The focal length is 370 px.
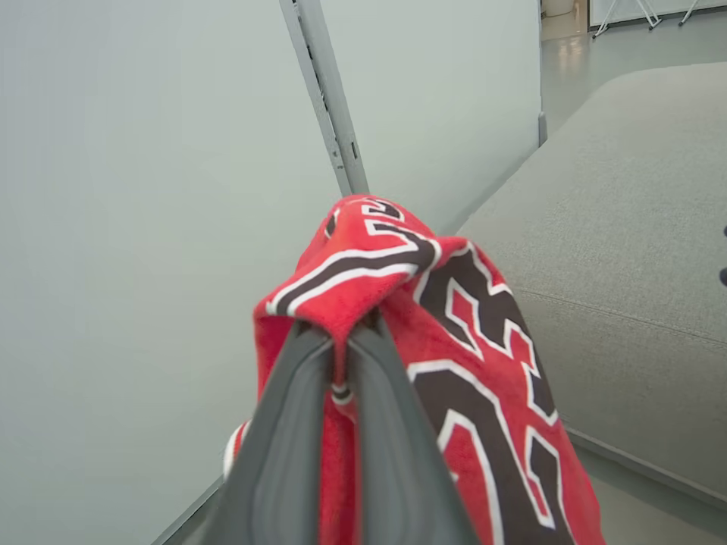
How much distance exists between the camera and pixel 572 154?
77.1 cm

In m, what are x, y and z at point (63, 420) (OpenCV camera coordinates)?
(-0.415, 0.207, 0.470)

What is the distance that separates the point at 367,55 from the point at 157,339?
0.67 metres

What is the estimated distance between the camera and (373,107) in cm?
78.6

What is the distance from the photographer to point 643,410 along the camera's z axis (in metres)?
0.48

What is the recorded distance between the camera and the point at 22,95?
14.27 inches

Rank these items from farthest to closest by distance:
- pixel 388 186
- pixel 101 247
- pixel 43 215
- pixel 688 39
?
pixel 688 39, pixel 388 186, pixel 101 247, pixel 43 215

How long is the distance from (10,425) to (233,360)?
0.33 m

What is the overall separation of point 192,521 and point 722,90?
1.44 meters

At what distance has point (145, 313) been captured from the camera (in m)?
0.53

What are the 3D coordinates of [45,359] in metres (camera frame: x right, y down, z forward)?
(-0.416, 0.116, 0.440)

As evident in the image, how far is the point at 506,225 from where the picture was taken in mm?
635

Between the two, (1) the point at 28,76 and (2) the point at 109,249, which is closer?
(1) the point at 28,76

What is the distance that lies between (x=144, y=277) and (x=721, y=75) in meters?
1.35

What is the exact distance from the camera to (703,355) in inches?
16.54

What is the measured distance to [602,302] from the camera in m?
0.48

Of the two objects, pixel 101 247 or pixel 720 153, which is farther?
pixel 720 153

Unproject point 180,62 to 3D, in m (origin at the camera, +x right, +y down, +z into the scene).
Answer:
(-0.257, -0.297, 0.483)

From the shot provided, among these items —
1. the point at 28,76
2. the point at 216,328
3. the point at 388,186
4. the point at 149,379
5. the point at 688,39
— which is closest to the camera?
the point at 28,76

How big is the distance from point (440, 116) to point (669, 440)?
2.629ft

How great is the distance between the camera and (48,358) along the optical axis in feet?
1.45

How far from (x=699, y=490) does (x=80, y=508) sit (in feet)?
2.81
